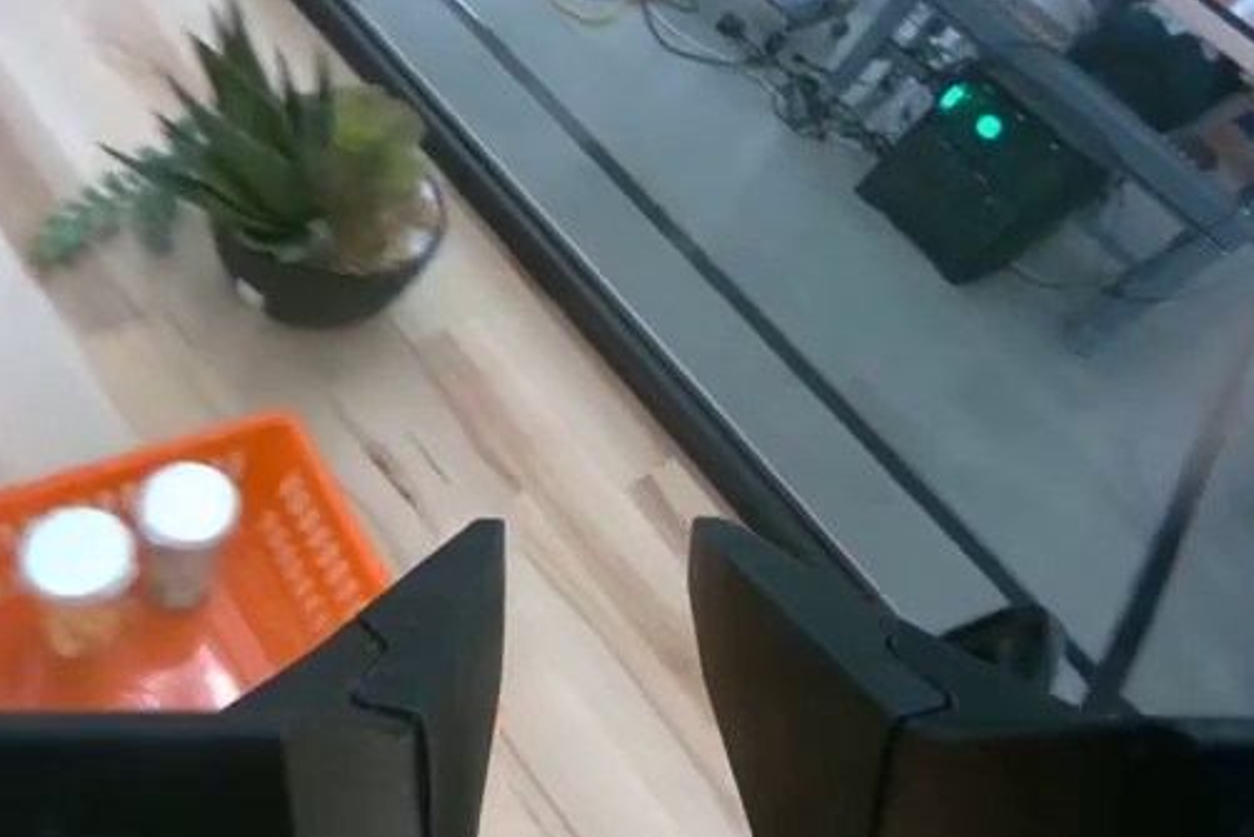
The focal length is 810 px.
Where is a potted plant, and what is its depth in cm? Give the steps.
Pixel: (296, 163)
Edge pixels: (159, 145), (405, 289)
Size in the image = √((405 − 159)² + (289 − 145)²) = 285 px
Actual size ≈ 11.0 cm
Distance = focal length × actual size / size in the image = 810 × 11.0 / 285 = 31.3 cm
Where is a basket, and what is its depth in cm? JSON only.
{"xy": [301, 568], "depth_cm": 28.7}
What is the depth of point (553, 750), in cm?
30.7
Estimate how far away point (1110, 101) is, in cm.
226.9
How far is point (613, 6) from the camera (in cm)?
271.9
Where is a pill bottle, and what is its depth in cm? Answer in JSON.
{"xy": [78, 545], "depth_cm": 22.0}
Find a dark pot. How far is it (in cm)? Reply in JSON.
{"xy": [311, 296], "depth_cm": 33.4}
